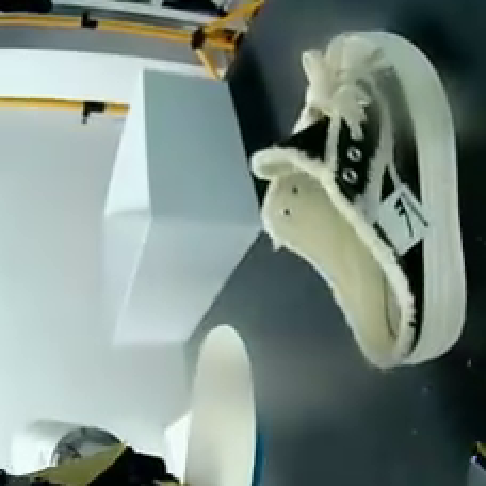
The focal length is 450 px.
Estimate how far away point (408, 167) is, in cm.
28.0
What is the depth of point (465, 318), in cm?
29.2
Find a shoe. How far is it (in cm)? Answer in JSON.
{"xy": [361, 197], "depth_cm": 25.9}
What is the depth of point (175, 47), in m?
2.072
